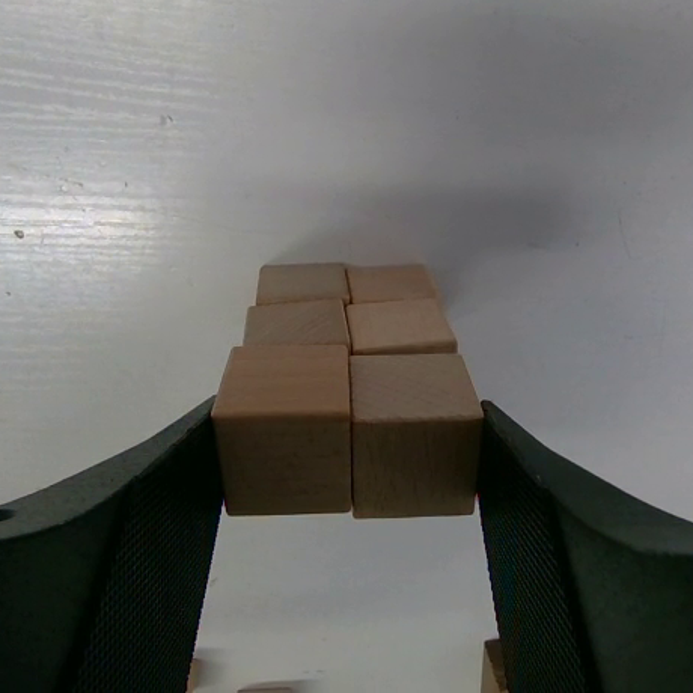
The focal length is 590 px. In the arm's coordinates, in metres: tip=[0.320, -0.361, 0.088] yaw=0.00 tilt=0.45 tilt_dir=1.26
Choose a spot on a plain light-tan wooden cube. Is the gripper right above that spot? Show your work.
Plain light-tan wooden cube: pixel (416, 410)
Spot straight below the gripper: (352, 405)
Error right in the picture ≈ 0.013 m
Error up in the picture ≈ 0.008 m
Picture right, in the arm's axes = (cos(yaw), sin(yaw)) = (cos(0.00), sin(0.00)) = (1.000, 0.000)
Picture up, in the arm's axes = (-sin(yaw), cos(yaw)) = (0.000, 1.000)
Move = error right * picture right + error up * picture up = 0.013 * (1.000, 0.000) + 0.008 * (0.000, 1.000) = (0.013, 0.008) m
Goal = tip + move = (0.320, -0.361) + (0.013, 0.008) = (0.333, -0.353) m
Length of the move = sqrt(0.013^2 + 0.008^2) = 0.015 m
Lined up (within 0.02 m)? 0.015 < 0.02, so yes
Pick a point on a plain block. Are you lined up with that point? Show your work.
Plain block: pixel (389, 327)
Spot straight below the gripper: (352, 405)
Error right in the picture ≈ 0.013 m
Error up in the picture ≈ 0.010 m
Picture right, in the arm's axes = (cos(yaw), sin(yaw)) = (cos(0.00), sin(0.00)) = (1.000, 0.000)
Picture up, in the arm's axes = (-sin(yaw), cos(yaw)) = (0.000, 1.000)
Move = error right * picture right + error up * picture up = 0.013 * (1.000, 0.000) + 0.010 * (0.000, 1.000) = (0.013, 0.010) m
Goal = tip + move = (0.320, -0.361) + (0.013, 0.010) = (0.333, -0.351) m
Length of the move = sqrt(0.013^2 + 0.010^2) = 0.016 m
Lined up (within 0.02 m)? 0.016 < 0.02, so yes
